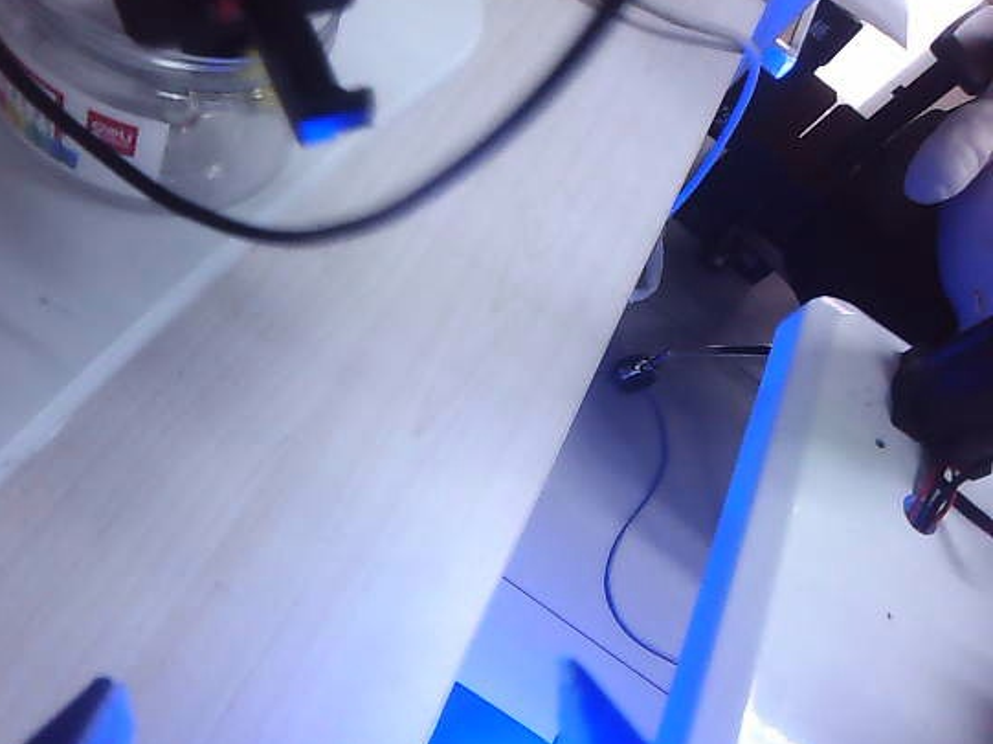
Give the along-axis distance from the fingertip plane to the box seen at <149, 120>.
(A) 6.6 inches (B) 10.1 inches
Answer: (A)
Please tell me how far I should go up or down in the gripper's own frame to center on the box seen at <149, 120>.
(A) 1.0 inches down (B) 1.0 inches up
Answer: (B)
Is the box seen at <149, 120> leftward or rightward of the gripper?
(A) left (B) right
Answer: (A)
